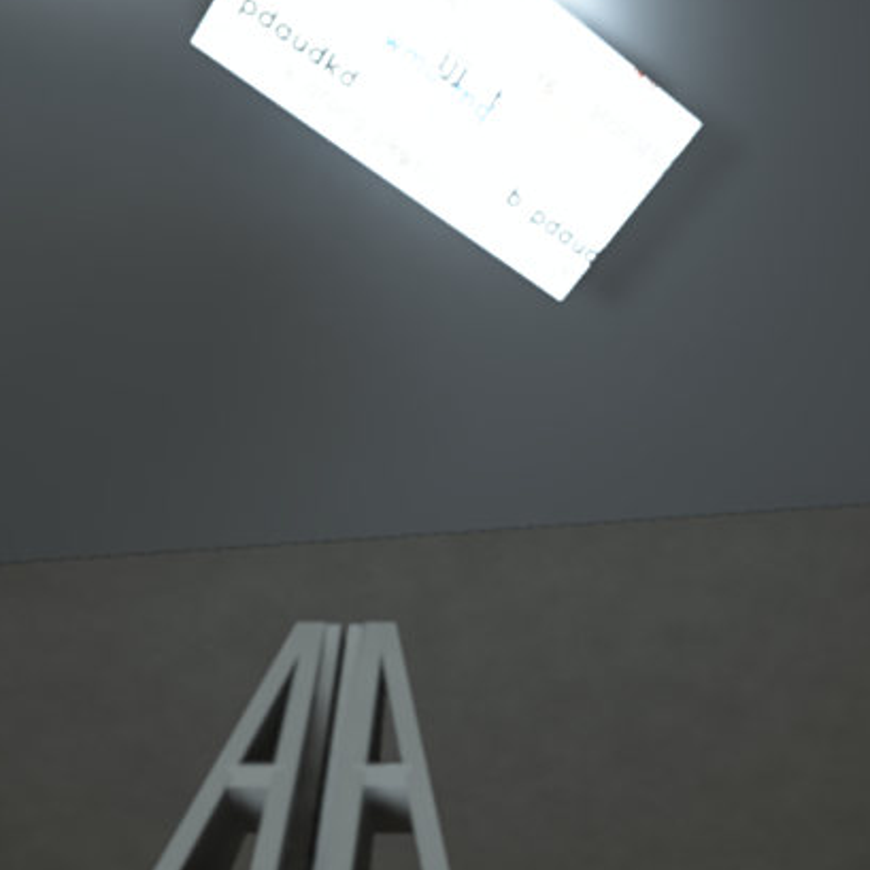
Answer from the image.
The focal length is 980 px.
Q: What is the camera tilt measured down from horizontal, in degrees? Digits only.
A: 62
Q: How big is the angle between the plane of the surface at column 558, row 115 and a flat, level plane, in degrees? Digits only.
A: 0
